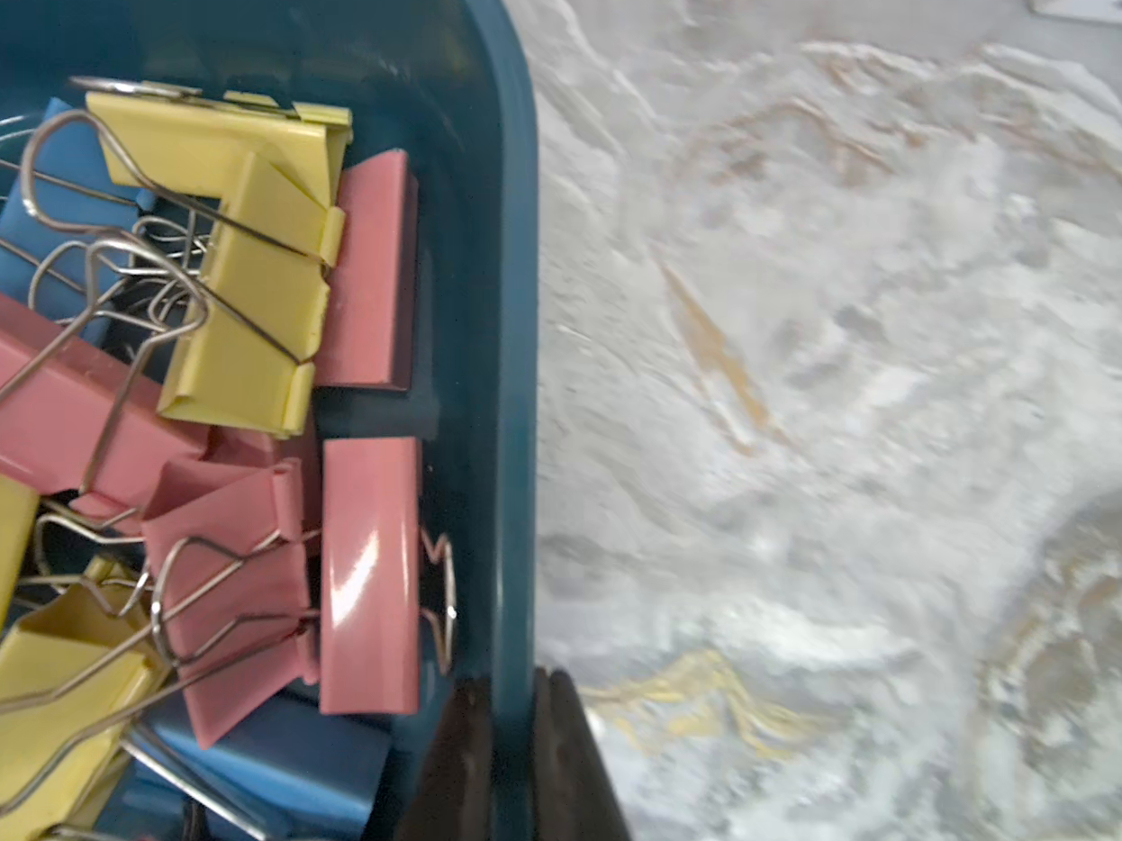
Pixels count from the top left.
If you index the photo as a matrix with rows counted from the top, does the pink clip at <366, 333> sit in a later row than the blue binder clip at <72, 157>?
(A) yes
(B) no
A
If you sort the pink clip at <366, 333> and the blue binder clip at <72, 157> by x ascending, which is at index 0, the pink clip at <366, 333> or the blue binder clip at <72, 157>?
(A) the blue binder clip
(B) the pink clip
A
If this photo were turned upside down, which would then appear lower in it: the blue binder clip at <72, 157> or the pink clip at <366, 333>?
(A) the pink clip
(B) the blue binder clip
B
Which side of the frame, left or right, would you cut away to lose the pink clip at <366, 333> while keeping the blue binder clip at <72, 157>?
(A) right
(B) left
A
